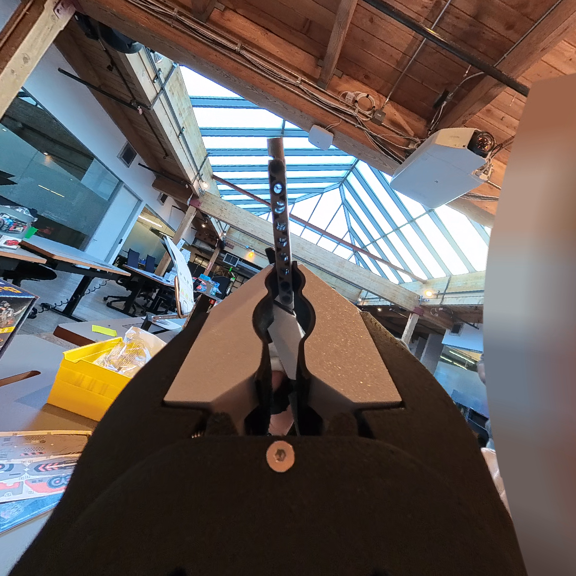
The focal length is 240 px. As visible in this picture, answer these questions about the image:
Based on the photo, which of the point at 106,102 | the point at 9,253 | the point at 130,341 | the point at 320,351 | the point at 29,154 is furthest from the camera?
the point at 106,102

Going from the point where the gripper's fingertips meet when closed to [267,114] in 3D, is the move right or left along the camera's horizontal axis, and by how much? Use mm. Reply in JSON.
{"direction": "left", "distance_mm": 406}

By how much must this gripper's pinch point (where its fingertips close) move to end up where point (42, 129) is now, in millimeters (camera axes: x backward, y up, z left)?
(-3537, 2406, 3753)

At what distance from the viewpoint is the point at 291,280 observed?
0.127 metres

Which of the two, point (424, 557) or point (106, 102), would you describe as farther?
point (106, 102)

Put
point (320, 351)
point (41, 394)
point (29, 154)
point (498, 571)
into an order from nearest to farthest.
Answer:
1. point (498, 571)
2. point (320, 351)
3. point (41, 394)
4. point (29, 154)

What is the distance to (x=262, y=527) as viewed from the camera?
0.041m

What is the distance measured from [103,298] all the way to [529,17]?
19.960 ft

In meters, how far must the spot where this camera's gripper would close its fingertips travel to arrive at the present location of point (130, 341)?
0.625

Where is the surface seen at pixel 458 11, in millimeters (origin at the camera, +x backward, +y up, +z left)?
(-1674, 1915, -1183)

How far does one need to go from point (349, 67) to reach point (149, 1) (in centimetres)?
185.9

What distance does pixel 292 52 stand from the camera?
2.324 metres

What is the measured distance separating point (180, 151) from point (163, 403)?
6.043 m

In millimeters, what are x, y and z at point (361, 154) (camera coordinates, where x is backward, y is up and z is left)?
(-2496, 1377, -754)

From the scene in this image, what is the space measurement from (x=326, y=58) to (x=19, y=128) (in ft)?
14.355

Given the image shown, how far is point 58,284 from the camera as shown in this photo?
406.3 centimetres

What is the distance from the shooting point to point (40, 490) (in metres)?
0.313

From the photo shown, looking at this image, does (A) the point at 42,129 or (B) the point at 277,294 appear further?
(A) the point at 42,129

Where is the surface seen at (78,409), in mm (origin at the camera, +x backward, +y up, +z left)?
(-471, -236, 408)

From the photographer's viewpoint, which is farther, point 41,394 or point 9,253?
point 9,253

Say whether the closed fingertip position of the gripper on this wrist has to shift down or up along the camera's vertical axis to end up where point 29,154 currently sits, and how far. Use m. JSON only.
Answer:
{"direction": "up", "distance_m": 2.023}

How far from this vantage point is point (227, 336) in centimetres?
8.5

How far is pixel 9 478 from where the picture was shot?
1.019ft

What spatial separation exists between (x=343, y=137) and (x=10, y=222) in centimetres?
271.6

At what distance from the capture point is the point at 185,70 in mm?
3956

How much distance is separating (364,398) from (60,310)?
3.931 metres

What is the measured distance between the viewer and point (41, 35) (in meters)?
2.137
